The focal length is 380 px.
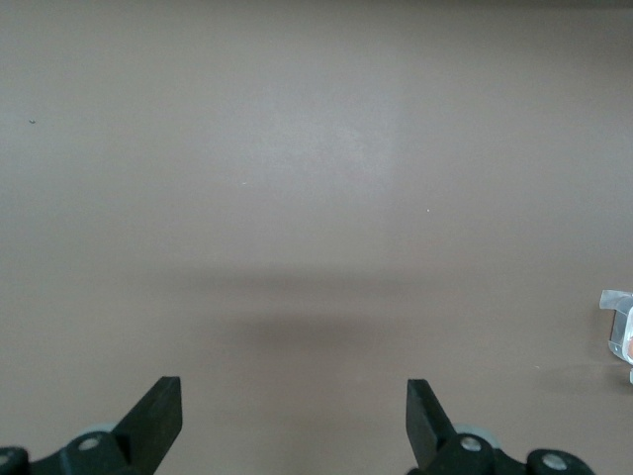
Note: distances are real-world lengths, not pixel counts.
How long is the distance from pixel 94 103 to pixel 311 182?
32.7cm

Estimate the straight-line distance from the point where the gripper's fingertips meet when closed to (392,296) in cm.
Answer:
43.9

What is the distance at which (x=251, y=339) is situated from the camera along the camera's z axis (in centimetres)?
59.1

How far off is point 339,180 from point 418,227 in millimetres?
137

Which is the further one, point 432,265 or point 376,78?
point 432,265

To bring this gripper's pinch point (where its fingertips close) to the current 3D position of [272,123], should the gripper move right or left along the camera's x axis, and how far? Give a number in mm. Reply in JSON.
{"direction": "left", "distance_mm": 57}

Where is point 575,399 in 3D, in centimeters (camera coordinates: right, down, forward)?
(41.4, 25.5, 61.5)

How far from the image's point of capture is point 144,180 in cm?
55.5

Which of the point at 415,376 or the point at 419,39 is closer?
the point at 419,39

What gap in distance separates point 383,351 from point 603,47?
0.547 metres

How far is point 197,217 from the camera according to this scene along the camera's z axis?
56.4 centimetres

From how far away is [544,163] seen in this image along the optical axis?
0.564m

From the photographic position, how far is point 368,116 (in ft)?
1.805

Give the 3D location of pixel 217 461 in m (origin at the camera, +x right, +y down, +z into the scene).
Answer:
(-0.166, 0.355, 0.615)

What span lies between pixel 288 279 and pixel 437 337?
0.250 metres

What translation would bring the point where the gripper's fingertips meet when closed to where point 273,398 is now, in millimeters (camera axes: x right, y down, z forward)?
(-63, 185, 440)

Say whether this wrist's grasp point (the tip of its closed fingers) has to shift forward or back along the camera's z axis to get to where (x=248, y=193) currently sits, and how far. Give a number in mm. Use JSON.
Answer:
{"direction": "forward", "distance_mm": 397}

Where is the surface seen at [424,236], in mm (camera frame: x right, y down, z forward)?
(158, -9, 575)

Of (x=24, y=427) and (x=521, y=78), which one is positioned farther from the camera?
(x=24, y=427)

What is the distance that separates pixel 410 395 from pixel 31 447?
0.720m

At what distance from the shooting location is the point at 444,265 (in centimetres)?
58.1

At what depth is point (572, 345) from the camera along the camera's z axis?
23.75 inches

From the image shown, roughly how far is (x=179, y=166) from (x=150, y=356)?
295 millimetres

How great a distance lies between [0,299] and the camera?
573mm

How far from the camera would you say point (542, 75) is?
1.797 ft
